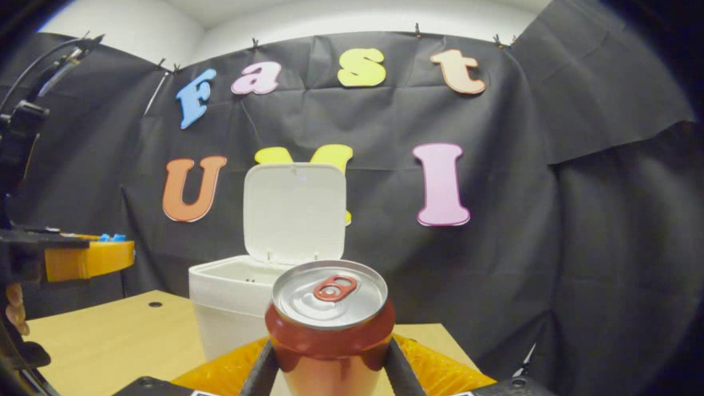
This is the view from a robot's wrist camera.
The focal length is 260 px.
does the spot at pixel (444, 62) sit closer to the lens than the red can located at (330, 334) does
No.

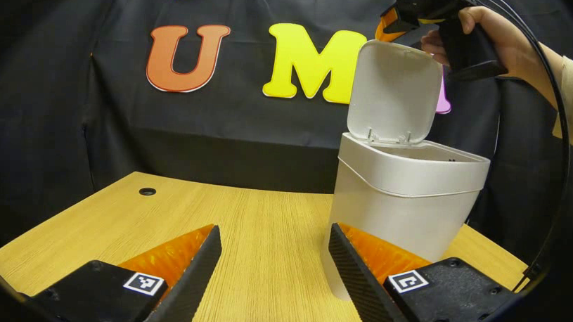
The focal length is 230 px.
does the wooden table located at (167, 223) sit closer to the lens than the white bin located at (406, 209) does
No.

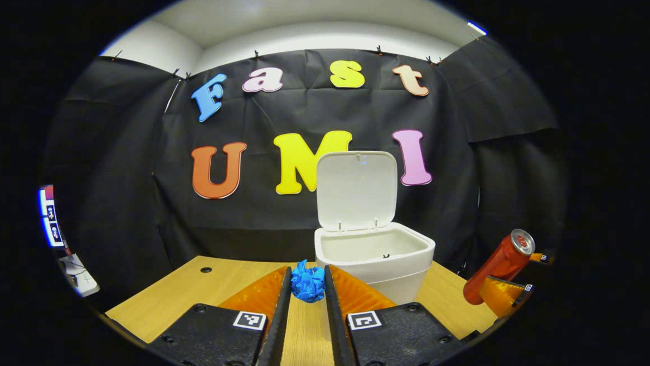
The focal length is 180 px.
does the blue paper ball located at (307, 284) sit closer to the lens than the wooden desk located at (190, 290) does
Yes.

